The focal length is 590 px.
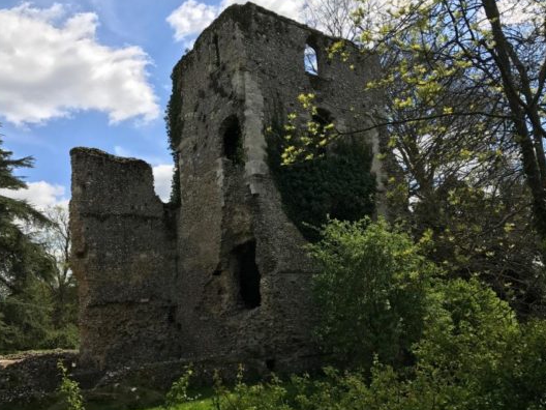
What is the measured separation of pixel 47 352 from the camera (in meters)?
18.3

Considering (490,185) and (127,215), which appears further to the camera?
(127,215)

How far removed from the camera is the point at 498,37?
725cm

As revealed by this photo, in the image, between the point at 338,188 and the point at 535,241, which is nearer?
the point at 535,241

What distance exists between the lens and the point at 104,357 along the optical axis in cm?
1524

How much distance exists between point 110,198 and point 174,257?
2.48 meters

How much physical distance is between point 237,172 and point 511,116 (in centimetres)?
884

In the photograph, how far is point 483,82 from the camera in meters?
7.86

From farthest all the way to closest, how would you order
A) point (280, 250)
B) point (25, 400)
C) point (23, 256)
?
point (23, 256) > point (280, 250) > point (25, 400)

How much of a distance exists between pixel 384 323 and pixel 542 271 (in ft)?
16.5

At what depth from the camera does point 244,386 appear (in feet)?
16.9

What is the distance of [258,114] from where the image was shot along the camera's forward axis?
14983mm

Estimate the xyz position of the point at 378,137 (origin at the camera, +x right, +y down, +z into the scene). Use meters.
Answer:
(3.17, -2.03, 17.73)

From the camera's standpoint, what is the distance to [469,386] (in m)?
5.58

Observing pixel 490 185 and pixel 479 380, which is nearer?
pixel 479 380

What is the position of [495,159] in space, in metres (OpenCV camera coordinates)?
(2.85, -0.58, 7.63)

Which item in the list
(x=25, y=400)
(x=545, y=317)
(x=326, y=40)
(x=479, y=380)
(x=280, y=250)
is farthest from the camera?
(x=326, y=40)

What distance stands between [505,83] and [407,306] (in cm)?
631

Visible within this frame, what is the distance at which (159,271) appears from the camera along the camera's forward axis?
54.5ft

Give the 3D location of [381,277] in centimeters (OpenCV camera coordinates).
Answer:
(225, 152, 1234)

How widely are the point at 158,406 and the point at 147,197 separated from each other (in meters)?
7.31

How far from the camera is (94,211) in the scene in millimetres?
15916

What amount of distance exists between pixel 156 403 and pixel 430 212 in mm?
6462
